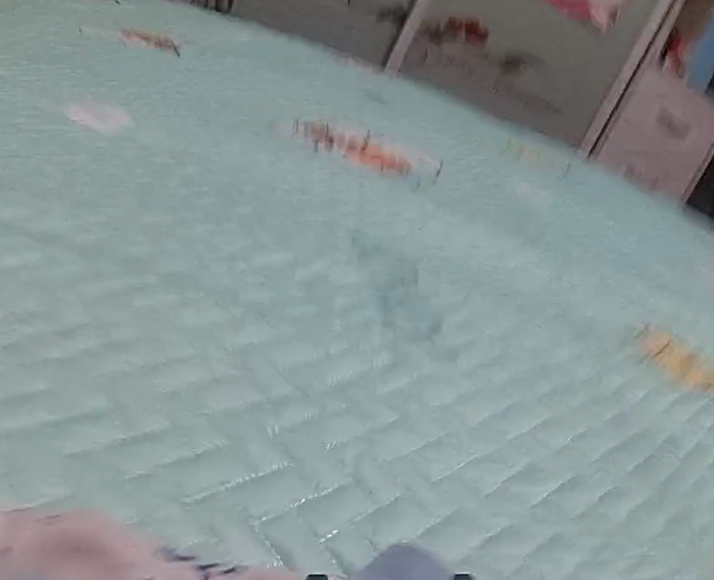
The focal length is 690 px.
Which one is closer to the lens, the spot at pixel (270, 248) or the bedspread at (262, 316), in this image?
The bedspread at (262, 316) is closer to the camera.

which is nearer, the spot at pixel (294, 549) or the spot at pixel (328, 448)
The spot at pixel (294, 549), I think.

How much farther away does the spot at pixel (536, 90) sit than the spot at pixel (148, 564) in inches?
Around 80.0 inches, I think.

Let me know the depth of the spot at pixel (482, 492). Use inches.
11.9 inches or so.

